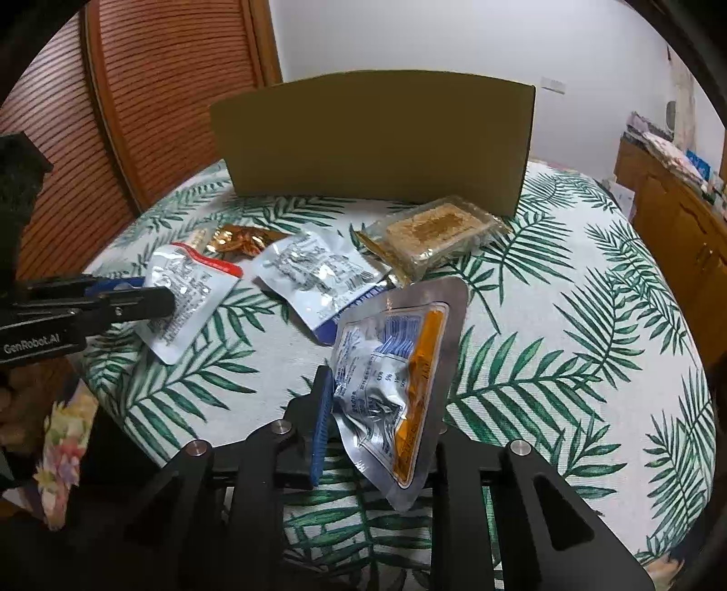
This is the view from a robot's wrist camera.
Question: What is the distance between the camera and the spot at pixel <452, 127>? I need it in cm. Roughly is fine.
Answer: 18

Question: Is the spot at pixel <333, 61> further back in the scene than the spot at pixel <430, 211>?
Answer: yep

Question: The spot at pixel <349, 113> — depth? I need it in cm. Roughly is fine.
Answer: 19

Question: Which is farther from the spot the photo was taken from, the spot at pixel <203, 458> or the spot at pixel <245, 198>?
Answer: spot at pixel <245, 198>

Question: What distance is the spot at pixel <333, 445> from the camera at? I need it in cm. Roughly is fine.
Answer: 11

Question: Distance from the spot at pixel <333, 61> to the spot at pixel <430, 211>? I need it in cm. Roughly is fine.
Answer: 207

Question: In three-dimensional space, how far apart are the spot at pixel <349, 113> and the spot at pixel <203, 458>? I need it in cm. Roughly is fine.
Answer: 24

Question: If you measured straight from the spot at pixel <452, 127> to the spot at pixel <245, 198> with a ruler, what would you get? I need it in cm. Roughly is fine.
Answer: 24

